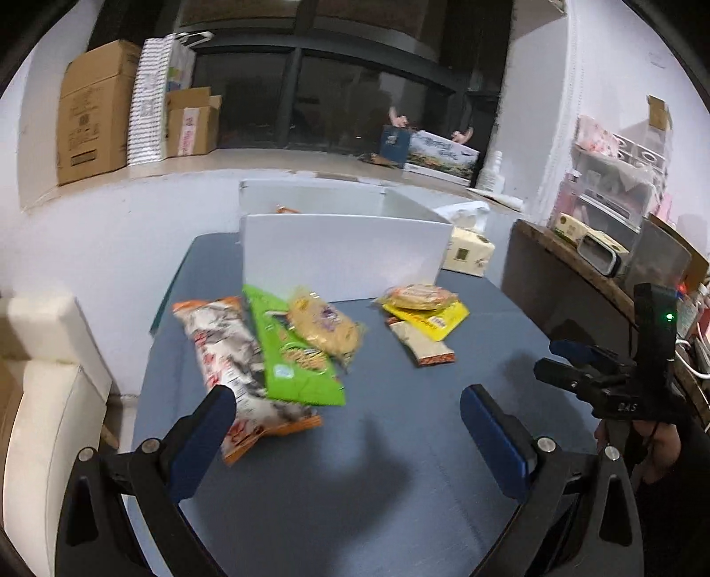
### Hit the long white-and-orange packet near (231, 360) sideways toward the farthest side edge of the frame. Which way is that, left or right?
right

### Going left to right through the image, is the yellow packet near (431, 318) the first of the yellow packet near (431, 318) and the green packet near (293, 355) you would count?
no

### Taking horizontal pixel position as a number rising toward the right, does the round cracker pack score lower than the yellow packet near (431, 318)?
yes

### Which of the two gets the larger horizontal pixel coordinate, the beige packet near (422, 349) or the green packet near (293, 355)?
the beige packet

